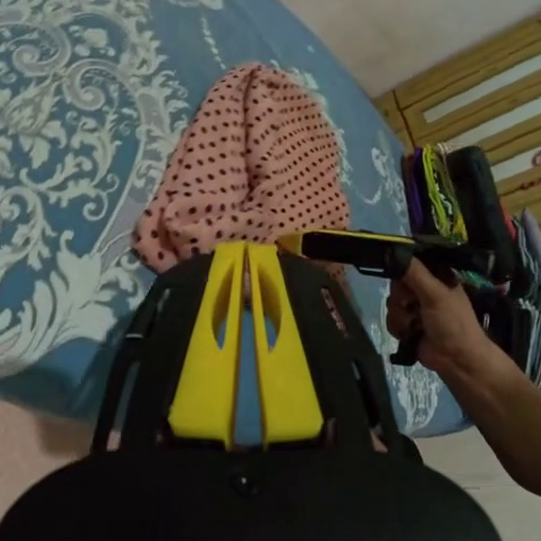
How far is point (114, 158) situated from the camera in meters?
0.254

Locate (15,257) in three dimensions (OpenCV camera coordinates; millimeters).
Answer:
(-188, -7, 171)

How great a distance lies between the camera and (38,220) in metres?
0.190

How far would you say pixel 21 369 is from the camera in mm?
156

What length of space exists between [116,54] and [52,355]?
346mm

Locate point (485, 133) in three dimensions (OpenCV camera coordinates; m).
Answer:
(1.625, -0.991, 1.763)

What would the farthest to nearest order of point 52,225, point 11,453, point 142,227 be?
point 142,227, point 52,225, point 11,453

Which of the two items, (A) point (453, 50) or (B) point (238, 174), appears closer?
(B) point (238, 174)

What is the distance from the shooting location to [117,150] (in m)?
0.258

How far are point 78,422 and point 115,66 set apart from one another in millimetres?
374

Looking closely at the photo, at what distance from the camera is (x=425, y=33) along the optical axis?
1.910 meters

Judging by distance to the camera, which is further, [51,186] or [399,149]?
[399,149]

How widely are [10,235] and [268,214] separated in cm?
25.8

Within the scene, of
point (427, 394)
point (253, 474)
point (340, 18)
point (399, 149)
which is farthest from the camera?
point (340, 18)

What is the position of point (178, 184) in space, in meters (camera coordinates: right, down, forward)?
(-0.093, -0.087, 0.285)

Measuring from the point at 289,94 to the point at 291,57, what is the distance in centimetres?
29.8

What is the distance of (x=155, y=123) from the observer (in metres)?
0.301

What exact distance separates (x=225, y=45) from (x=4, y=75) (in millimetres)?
388

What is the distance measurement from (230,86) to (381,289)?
1.538 feet

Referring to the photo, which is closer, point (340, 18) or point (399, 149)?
point (399, 149)

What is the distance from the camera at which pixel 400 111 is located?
7.901 ft

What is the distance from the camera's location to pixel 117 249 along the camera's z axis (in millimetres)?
238

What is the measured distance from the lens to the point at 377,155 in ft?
2.775
